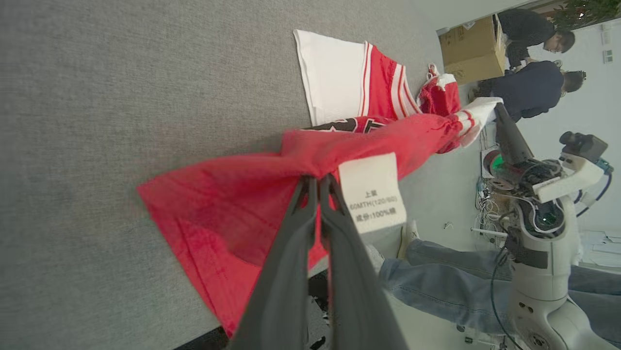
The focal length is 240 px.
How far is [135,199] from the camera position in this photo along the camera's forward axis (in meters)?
0.146

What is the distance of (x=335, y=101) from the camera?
0.268m

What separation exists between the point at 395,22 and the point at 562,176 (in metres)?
0.323

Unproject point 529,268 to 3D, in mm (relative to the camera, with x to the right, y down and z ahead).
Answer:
(292, 133, 295)

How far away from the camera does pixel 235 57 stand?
0.612 feet

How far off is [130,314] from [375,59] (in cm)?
36.9

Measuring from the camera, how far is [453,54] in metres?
1.045

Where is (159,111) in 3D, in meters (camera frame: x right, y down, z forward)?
(-0.096, -0.036, 0.152)

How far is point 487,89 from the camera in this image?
6.073 feet

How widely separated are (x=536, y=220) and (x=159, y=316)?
1.349 feet

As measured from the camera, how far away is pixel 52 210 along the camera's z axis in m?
0.120

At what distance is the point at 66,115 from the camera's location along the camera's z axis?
4.78 inches

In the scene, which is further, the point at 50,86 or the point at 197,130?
the point at 197,130

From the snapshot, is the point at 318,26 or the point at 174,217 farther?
the point at 318,26

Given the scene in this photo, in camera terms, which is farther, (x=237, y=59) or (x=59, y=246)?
(x=237, y=59)

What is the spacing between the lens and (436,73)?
1.626 ft

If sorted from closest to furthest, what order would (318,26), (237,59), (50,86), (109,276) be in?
(50,86) → (109,276) → (237,59) → (318,26)

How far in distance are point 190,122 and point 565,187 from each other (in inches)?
15.12

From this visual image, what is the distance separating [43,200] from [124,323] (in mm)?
94

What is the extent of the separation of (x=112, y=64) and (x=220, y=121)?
7.1 centimetres

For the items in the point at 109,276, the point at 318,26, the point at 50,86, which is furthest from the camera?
the point at 318,26

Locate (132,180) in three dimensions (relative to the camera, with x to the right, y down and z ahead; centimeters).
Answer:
(-10.9, 0.8, 14.4)

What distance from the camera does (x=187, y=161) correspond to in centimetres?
16.6
